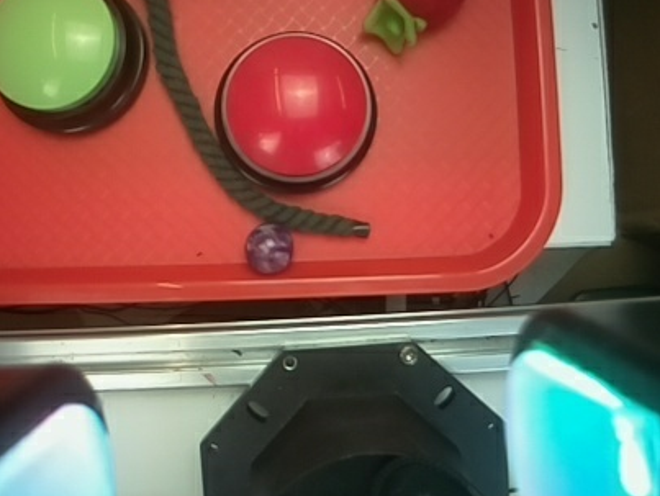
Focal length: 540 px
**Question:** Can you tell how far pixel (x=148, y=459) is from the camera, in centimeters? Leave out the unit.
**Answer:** 29.3

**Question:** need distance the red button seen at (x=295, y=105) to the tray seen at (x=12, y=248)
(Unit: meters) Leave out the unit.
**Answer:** 0.174

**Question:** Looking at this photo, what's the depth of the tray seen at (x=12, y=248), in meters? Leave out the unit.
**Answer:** 0.287

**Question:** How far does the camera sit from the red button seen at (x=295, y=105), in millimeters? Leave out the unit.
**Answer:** 262

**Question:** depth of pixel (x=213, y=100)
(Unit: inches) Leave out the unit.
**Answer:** 11.5

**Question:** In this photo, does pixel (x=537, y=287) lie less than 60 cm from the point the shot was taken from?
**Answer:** yes

